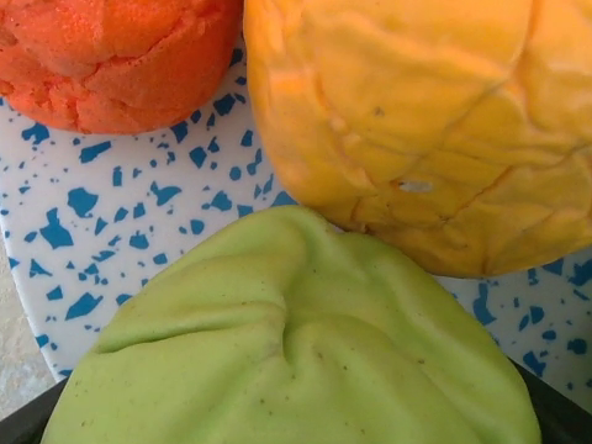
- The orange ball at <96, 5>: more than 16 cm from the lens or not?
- No.
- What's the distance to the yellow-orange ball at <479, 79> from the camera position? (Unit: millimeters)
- I'd estimate 49 mm.
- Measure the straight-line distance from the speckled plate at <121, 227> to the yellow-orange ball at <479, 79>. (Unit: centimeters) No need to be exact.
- Around 9 cm, point to point.
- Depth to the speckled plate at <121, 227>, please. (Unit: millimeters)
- Roughly 112 mm from the viewpoint.
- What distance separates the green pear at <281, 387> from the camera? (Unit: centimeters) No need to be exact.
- About 6 cm from the camera.
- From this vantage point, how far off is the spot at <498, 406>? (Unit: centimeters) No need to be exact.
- Around 6 cm.
